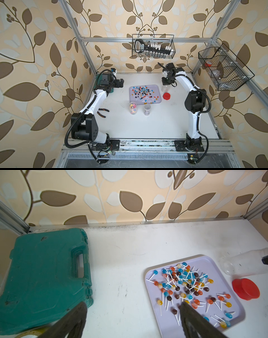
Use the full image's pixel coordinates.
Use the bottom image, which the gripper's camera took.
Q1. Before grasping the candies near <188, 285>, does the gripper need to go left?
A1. No

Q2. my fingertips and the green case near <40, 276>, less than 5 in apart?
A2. No

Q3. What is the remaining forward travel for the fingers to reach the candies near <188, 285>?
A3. Approximately 18.5 cm

